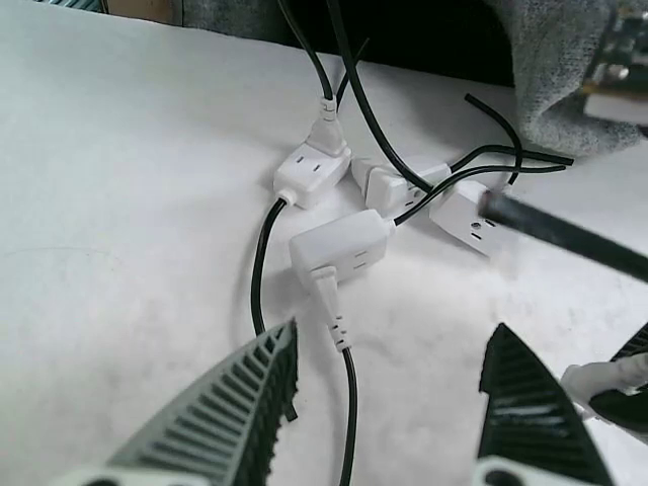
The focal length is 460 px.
**between point <337, 223> and point <134, 184> which is further from camera**
Point <134, 184>.

**quick q: point <495, 277> under 400 mm from the cam?**
Yes.

**Between point <503, 123> and point <585, 320>, which is at greater depth?**
Point <503, 123>.

